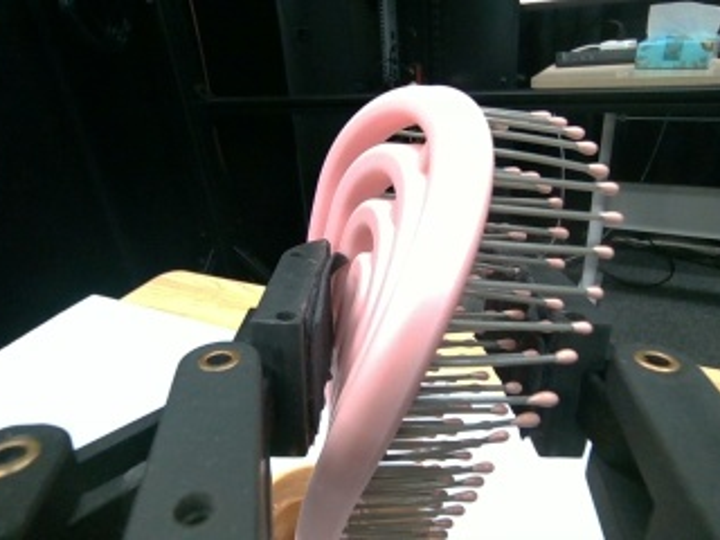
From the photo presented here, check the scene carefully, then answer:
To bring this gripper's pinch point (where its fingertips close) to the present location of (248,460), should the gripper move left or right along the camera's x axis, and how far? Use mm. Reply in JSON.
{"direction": "left", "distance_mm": 23}

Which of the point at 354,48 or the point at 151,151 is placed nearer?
the point at 151,151

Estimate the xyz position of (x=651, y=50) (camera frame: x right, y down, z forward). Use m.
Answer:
(0.596, -0.449, 0.979)

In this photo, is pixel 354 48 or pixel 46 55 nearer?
pixel 46 55

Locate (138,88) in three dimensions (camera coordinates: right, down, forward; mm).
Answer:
(-576, -471, 1278)

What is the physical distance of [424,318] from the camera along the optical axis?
0.216ft

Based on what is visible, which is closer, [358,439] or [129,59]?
[358,439]

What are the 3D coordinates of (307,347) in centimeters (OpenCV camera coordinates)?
(-0.9, 1.3, 8.0)

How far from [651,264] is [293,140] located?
1.375 m

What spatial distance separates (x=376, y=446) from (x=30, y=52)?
1.307m

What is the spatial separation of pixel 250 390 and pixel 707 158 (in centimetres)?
168.0

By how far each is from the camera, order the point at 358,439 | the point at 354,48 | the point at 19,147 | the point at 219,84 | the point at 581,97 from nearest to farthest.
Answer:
the point at 358,439, the point at 581,97, the point at 19,147, the point at 219,84, the point at 354,48

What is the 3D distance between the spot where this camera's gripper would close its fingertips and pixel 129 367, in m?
0.359

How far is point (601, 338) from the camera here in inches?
3.00

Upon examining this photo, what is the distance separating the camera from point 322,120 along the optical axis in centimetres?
140.8

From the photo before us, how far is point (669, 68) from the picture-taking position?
969mm

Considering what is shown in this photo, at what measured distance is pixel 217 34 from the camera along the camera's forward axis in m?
1.259

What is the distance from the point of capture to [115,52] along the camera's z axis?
3.985 ft

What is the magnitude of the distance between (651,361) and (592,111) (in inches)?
37.07

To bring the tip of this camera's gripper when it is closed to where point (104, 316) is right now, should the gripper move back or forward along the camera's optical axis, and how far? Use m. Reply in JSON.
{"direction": "forward", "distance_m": 0.366}

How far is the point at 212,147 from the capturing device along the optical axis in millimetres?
1392

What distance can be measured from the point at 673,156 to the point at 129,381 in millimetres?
1555

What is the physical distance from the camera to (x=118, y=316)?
47.6 cm

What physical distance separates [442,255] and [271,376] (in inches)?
1.29

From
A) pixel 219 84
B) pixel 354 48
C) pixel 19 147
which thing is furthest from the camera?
pixel 354 48

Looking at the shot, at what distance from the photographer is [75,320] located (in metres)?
0.479

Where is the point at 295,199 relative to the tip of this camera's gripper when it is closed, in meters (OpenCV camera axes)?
(-0.195, -0.211, 1.305)
